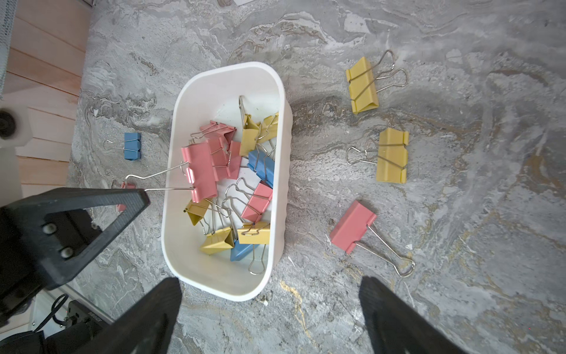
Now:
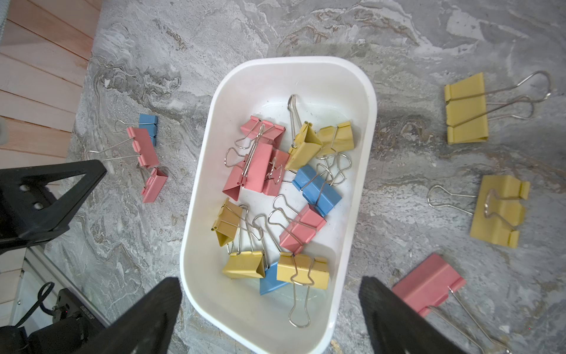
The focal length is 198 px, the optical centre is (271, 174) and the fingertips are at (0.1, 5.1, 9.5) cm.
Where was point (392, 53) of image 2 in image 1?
[309, 52]
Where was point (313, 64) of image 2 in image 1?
[242, 69]
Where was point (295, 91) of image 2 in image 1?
[240, 92]
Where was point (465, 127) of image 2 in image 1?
[361, 99]
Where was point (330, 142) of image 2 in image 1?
[266, 127]
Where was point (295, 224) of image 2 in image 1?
[251, 198]
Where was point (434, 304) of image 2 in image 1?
[358, 240]
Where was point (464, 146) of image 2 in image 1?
[365, 114]
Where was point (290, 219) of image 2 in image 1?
[249, 195]
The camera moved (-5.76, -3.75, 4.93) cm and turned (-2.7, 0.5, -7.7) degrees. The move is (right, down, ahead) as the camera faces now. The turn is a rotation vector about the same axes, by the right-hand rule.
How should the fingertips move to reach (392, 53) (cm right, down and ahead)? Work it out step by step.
In image 1: (309, 52)
Lens distortion: small
With the camera's turn undone = (309, 52) rotated by (2.7, -0.5, 7.7) degrees = (325, 45)
Shift in x = 325 - 392 = -67 px
Pixels from centre = 325 - 271 = 54 px
Depth = (focal length · move right - pixels from centre · move ahead) / shift = (198 · (-5.76) - 54 · 4.93) / (-67) = (-1140.48 - 266.22) / (-67) = -1406.7 / (-67) = 21.0 cm
Right of the camera ≈ 12.9 cm
Down from the camera ≈ -12.0 cm
Offset = (right, down, depth) - fingertips = (12.9, -12.0, 21.0) - (0.1, 5.1, 9.5) = (12.8, -17.1, 11.5) cm
Between the fingers? no
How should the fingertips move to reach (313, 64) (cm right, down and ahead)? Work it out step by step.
In image 1: (242, 69)
Lens distortion: small
With the camera's turn undone = (242, 69) rotated by (2.7, -0.5, 7.7) degrees = (255, 53)
Shift in x = 255 - 313 = -58 px
Pixels from centre = 255 - 271 = -16 px
Depth = (focal length · move right - pixels from centre · move ahead) / shift = (198 · (-5.76) - (-16) · 4.93) / (-58) = (-1140.48 - (-78.88)) / (-58) = -1061.6 / (-58) = 18.3 cm
Right of the camera ≈ 3.9 cm
Down from the camera ≈ -9.5 cm
Offset = (right, down, depth) - fingertips = (3.9, -9.5, 18.3) - (0.1, 5.1, 9.5) = (3.8, -14.6, 8.8) cm
Between the fingers? no
